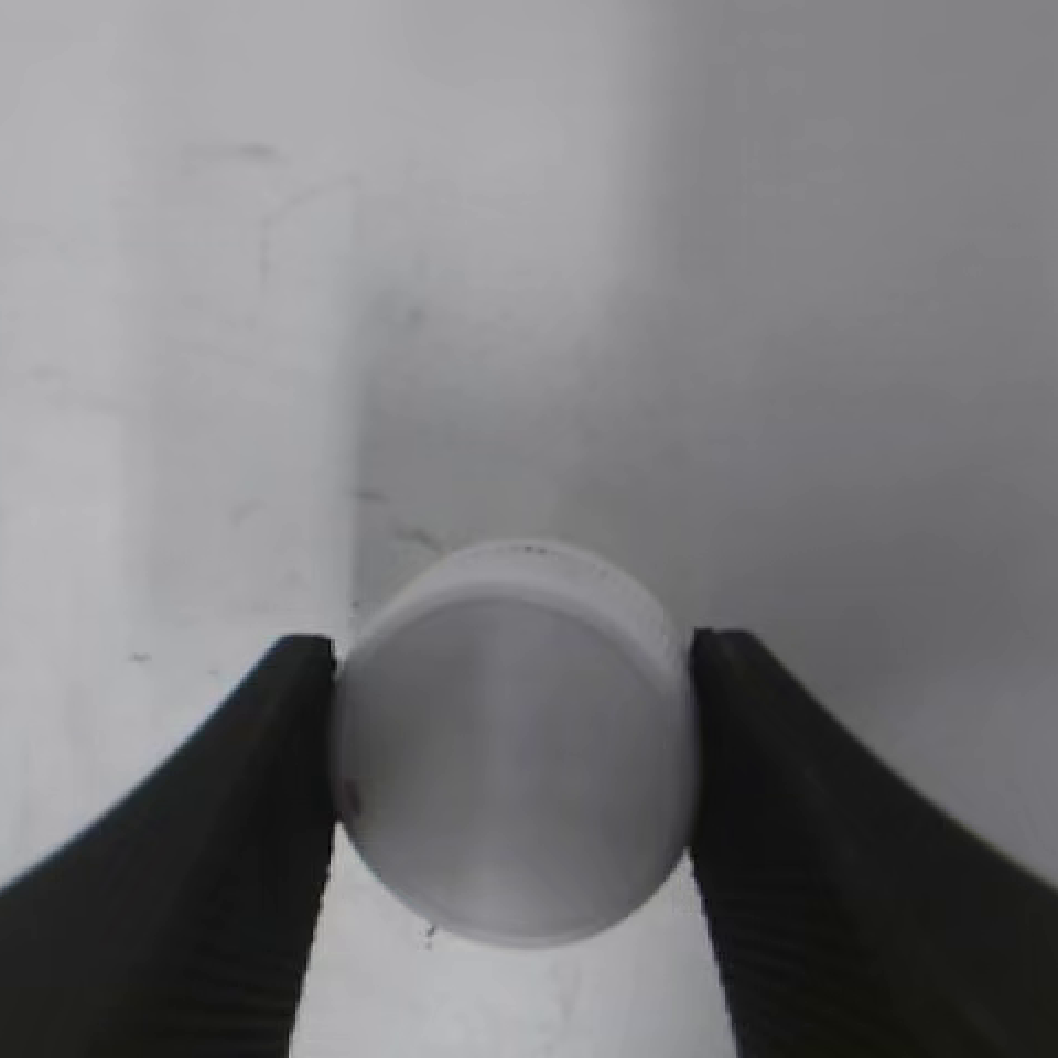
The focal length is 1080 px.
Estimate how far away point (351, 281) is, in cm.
12.0
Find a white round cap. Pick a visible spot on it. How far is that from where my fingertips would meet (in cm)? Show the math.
Where the fingertips would meet: pixel (516, 715), depth ≈ 12.1 cm
White round cap: pixel (514, 746), depth ≈ 10.7 cm
Ahead = object depth - fingertip depth = 10.7 - 12.1 = -1.4 cm
Right of the fingertips ≈ 0.0 cm
Down from the fingertips ≈ 0.0 cm
Distance = √(ahead² + right² + down²) = √((-1.4)² + 0.0² + 0.0²) = 1.4 cm
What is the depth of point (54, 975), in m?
0.06
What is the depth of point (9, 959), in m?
0.07
